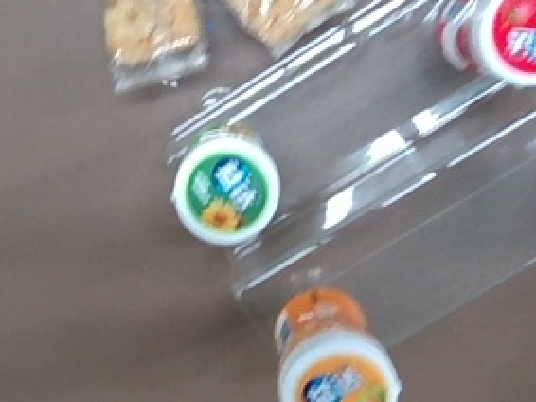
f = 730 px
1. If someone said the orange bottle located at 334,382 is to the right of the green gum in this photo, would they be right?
Yes
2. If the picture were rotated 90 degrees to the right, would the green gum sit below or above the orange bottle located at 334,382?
Above
